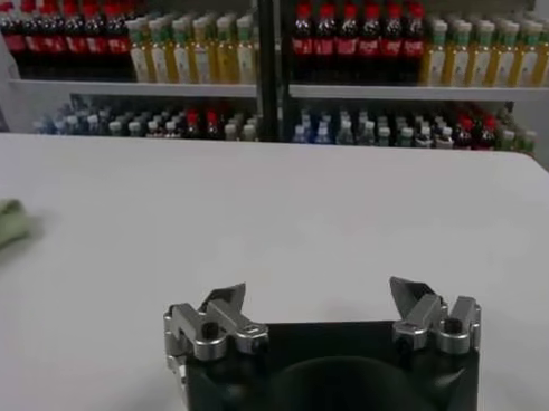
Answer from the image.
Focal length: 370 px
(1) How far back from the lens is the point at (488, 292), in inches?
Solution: 11.5 in
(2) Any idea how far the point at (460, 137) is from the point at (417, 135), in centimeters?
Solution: 14.1 cm
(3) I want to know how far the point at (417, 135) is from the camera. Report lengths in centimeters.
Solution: 126.2 cm
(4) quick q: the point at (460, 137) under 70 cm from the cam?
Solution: nope
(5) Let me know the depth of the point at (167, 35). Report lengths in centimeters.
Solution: 125.6 cm
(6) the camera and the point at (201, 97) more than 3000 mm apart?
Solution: nope
